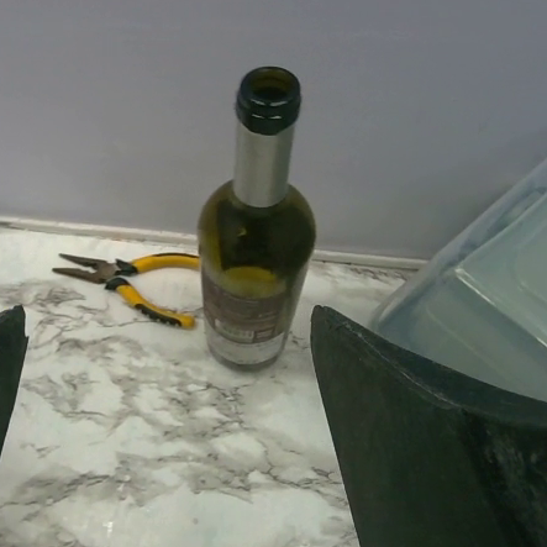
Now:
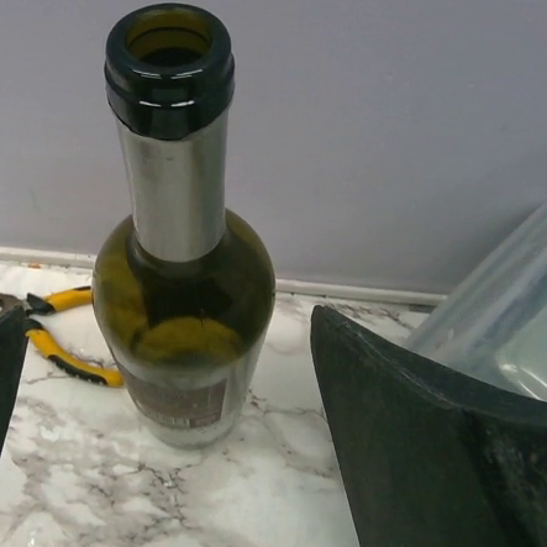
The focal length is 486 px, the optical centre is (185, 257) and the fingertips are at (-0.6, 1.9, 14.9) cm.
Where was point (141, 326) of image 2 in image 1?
[230, 253]
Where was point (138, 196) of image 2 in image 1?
[242, 167]
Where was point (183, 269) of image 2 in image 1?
[261, 212]
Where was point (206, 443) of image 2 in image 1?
[260, 365]
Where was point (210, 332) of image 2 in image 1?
[272, 265]
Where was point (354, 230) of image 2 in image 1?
[373, 208]
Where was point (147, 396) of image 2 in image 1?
[227, 309]
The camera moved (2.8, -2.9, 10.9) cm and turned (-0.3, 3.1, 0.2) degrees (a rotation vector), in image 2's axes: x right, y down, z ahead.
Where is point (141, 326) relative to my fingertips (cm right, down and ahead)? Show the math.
Match in image 1: (230, 253)
Lens distortion: small
Corrected for the turn = (230, 253) rotated by (0.3, -3.1, -0.2) degrees = (204, 250)
Parallax in y = 250 - 326 = -76 px
Pixels from centre = 250 - 257 = -7 px
Depth = (focal length * move down - pixels from centre * move ahead) / parallax = (486 * (-2.9) - (-7) * 10.9) / (-76) = (-1409.4 - (-76.3)) / (-76) = -1333.1 / (-76) = 17.5 cm
Right of the camera = (x - centre x) * depth / focal length = (141 - 185) * 17.5 / 486 = -1.6 cm
Down from the camera = (y - centre y) * depth / focal length = (326 - 257) * 17.5 / 486 = 2.5 cm
From the fingertips = (right, down, depth) - fingertips = (-1.6, 2.5, 17.5) - (-0.6, 1.9, 14.9) = (-1.0, 0.6, 2.6) cm
Between the fingers? no
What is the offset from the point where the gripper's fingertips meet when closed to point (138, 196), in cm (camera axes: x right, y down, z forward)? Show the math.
Match in image 1: (242, 167)
Lens distortion: small
Corrected for the turn = (242, 167) rotated by (0.3, -3.1, -0.2) degrees = (215, 165)
Parallax in x = 215 - 138 = 77 px
Pixels from centre = 215 - 185 = 30 px
Depth = (focal length * move right - pixels from centre * move ahead) / parallax = (486 * 2.8 - 30 * 10.9) / 77 = (1360.8 - 327) / 77 = 1033.8 / 77 = 13.4 cm
Right of the camera = (x - centre x) * depth / focal length = (138 - 185) * 13.4 / 486 = -1.3 cm
Down from the camera = (y - centre y) * depth / focal length = (196 - 257) * 13.4 / 486 = -1.7 cm
From the fingertips = (right, down, depth) - fingertips = (-1.3, -1.7, 13.4) - (-0.6, 1.9, 14.9) = (-0.7, -3.6, -1.5) cm
Between the fingers? no
